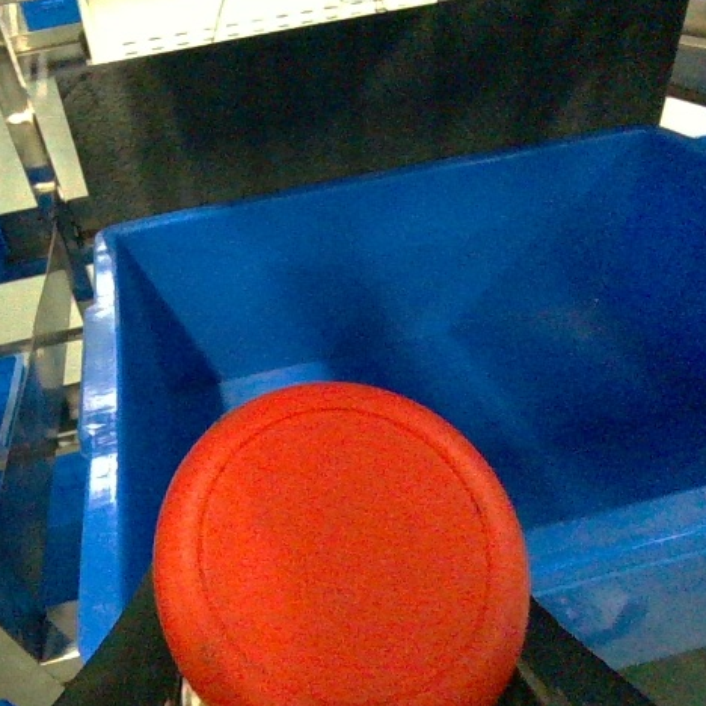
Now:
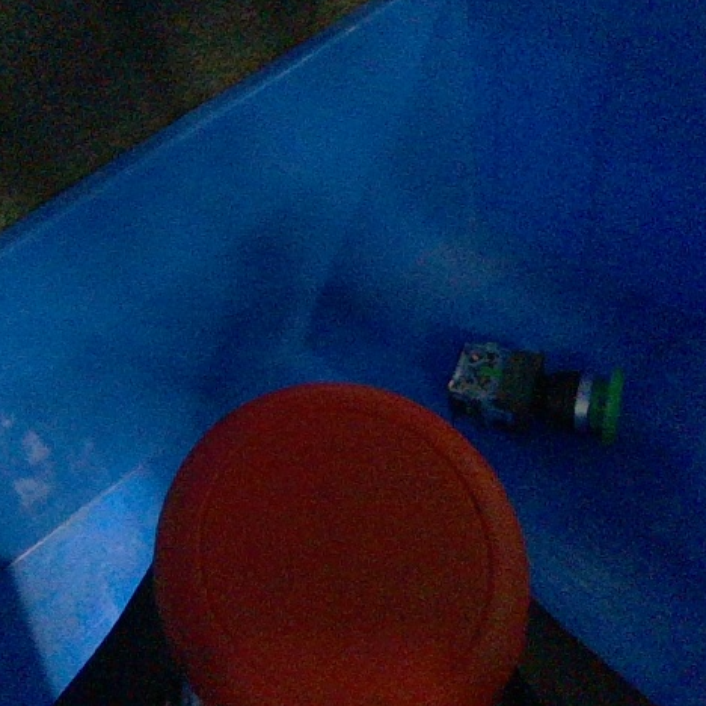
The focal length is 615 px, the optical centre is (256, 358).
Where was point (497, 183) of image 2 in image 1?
[620, 281]
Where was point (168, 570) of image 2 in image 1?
on the gripper
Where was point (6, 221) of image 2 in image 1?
[330, 176]
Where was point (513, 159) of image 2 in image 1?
[637, 267]
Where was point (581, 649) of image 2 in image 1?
on the gripper
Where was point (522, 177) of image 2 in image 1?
[639, 281]
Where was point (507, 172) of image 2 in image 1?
[630, 275]
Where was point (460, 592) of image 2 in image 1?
on the gripper
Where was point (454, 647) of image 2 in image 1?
on the gripper
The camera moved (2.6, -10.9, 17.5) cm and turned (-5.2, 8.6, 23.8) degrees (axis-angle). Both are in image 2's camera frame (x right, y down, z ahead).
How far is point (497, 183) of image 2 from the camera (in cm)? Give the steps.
Same point in image 1: (620, 281)
Lens distortion: small
Corrected for the turn = (620, 281) rotated by (5.2, -8.6, -23.8) degrees = (446, 115)
Parallax in y = 115 - 183 = -68 px
Pixels from centre = 115 - 358 = -243 px
Depth = (focal length * move down - pixels from centre * move ahead) / parallax = (615 * (-10.9) - (-243) * 17.5) / (-68) = (-6703.5 - (-4252.5)) / (-68) = -2451 / (-68) = 36.0 cm
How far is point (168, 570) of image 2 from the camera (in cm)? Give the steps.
Same point in image 1: it moves with the camera, so can't triangulate
Depth by eye ~ 6.2 cm
